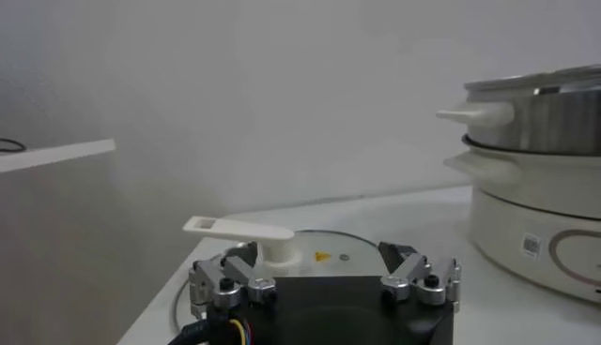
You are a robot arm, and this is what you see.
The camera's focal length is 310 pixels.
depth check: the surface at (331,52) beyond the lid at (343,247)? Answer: yes
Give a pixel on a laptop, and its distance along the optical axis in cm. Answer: no laptop visible
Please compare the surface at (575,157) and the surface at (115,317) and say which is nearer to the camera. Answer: surface at (575,157)
